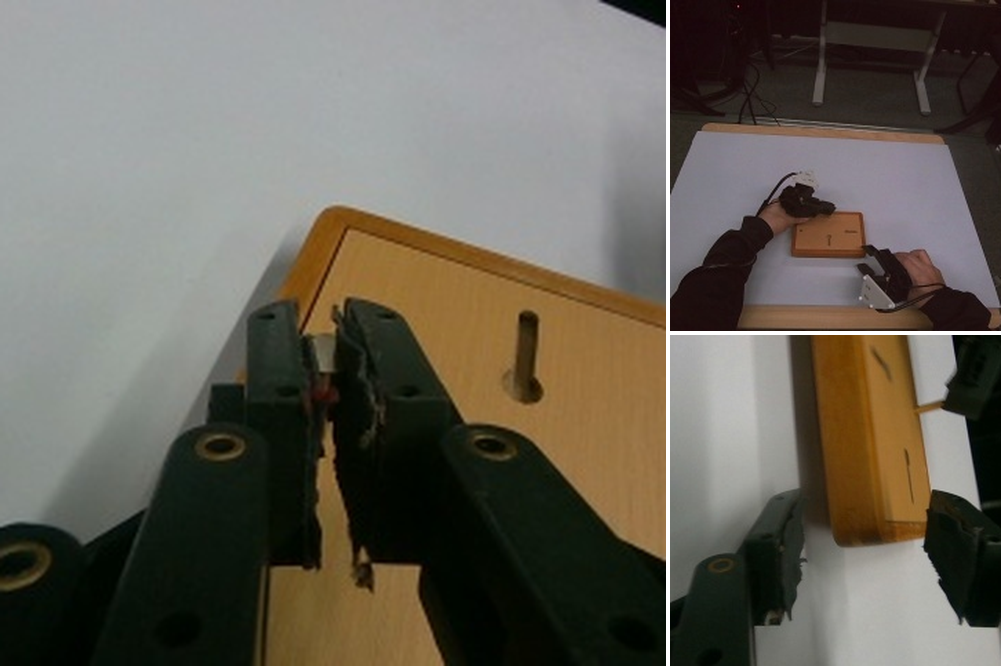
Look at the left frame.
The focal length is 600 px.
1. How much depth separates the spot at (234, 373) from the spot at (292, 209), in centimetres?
4.3 centimeters.
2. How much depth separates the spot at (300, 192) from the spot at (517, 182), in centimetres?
4.5 centimeters.
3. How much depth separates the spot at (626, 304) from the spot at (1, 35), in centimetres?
2.8 centimeters.
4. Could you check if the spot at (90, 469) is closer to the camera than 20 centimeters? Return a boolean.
True
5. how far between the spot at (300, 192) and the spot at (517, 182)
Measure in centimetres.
~9.6 centimeters
